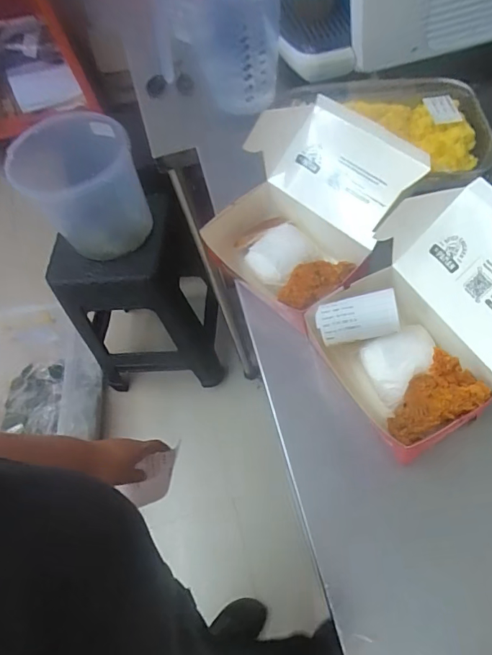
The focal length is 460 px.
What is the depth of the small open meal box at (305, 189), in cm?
55.0
